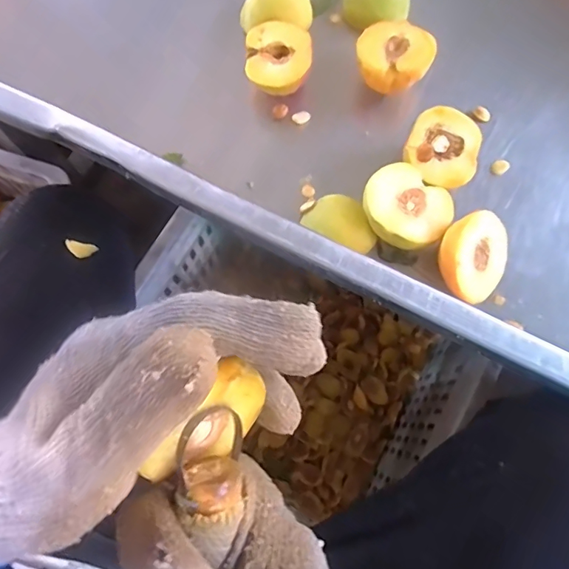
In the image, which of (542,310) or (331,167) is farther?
(331,167)

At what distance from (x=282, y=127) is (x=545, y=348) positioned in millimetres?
265

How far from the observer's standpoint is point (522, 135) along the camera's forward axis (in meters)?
0.42

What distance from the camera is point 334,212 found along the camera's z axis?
0.37m

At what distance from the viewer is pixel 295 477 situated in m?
0.64

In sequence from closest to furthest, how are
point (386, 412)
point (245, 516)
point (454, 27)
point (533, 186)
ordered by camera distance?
point (245, 516), point (533, 186), point (454, 27), point (386, 412)

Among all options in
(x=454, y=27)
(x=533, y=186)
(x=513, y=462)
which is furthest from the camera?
(x=454, y=27)

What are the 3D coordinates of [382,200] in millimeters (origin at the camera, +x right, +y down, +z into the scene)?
(70, -60, 344)

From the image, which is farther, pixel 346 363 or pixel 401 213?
pixel 346 363

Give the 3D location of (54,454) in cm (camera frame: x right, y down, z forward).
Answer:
(-7.1, 5.3, 15.0)

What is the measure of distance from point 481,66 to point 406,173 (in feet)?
0.56

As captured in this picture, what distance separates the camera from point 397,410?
0.67m

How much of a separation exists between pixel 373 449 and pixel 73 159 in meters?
0.58

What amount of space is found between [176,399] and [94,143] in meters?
0.26

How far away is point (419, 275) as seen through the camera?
367mm

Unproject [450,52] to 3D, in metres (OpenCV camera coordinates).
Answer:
(0.153, -0.214, 0.443)

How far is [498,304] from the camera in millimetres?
363

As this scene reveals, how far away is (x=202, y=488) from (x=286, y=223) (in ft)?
0.64

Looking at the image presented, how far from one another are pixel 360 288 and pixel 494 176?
0.17 metres

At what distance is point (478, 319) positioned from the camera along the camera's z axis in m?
0.31

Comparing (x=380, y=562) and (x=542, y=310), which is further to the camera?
(x=542, y=310)

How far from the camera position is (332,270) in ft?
1.05

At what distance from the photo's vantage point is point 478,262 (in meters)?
0.34
